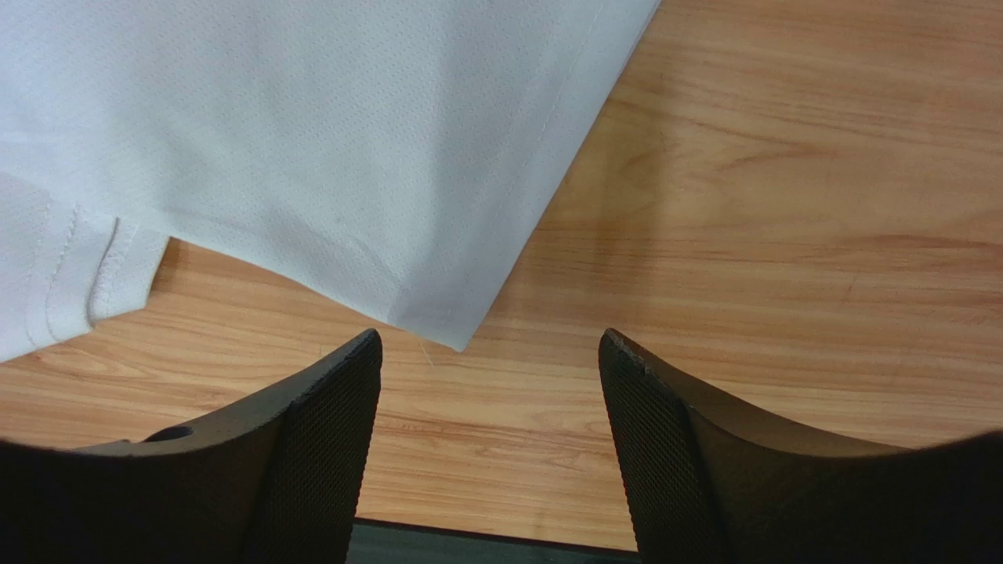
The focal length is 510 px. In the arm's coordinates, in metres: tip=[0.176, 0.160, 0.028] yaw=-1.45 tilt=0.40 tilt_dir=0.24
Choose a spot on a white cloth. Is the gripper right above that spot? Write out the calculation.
White cloth: at (78, 257)
Where the gripper would land: (496, 303)
Gap right in the picture: about -0.139 m
Gap up in the picture: about 0.016 m
Picture right, in the arm's axes = (cos(yaw), sin(yaw)) = (cos(-1.45), sin(-1.45)) = (0.121, -0.993)
Picture up, in the arm's axes = (-sin(yaw), cos(yaw)) = (0.993, 0.121)
Move = gap right * picture right + gap up * picture up = -0.139 * (0.121, -0.993) + 0.016 * (0.993, 0.121) = (-0.001, 0.140) m
New position = tip + move = (0.176, 0.160) + (-0.001, 0.140) = (0.175, 0.300) m
Length of the move = sqrt((-0.001)^2 + 0.140^2) = 0.140 m
Lined up (within 0.02 m)? 0.140 >= 0.02, so no
